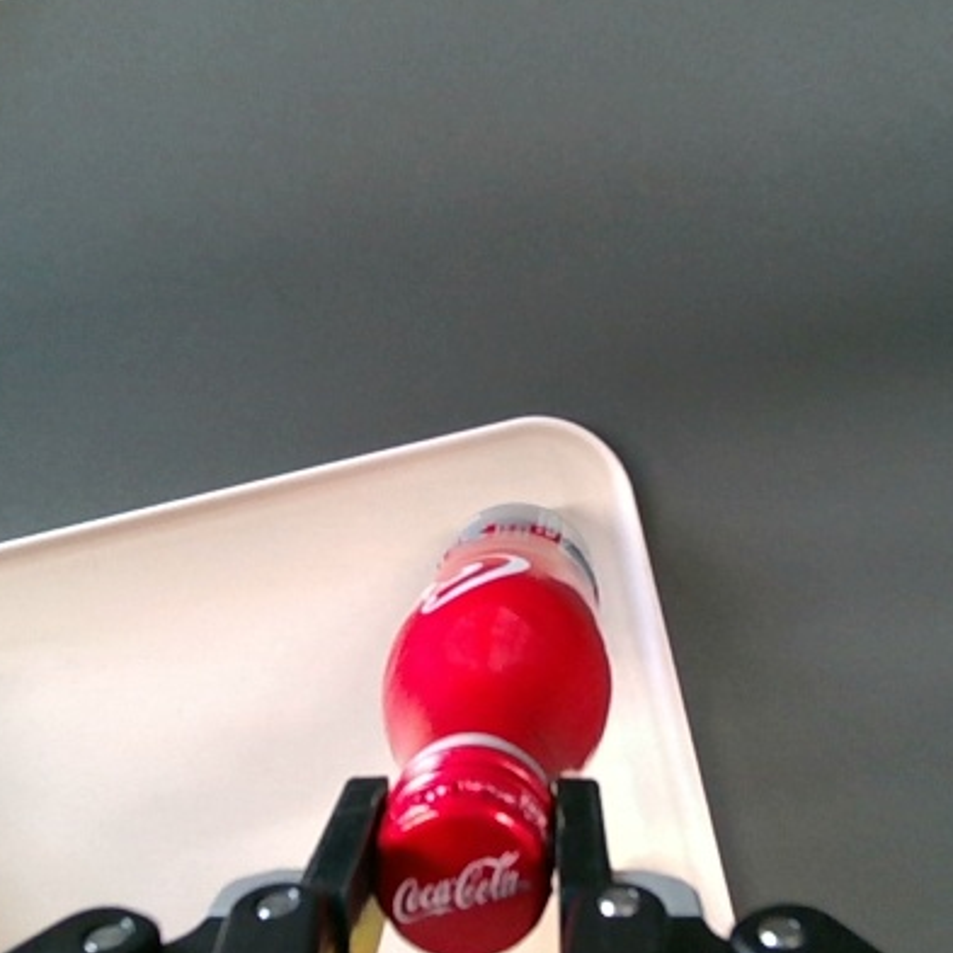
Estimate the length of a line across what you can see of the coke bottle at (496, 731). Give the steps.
Actual size ≈ 4.3 cm
Opposite edges: (387, 727), (600, 735)
Apparent size = √((600 − 387)² + (735 − 727)²) = 213 px
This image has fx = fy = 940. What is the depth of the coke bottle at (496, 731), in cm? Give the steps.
Depth = focal length × actual size / apparent size = 940 × 4.3 / 213 = 19.0 cm
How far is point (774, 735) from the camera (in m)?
0.338
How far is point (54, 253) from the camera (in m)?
0.341
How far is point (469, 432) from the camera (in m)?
0.333
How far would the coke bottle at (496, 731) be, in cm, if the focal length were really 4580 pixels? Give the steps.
Depth = focal length × actual size / apparent size = 4580 × 4.3 / 213 = 92.5 cm
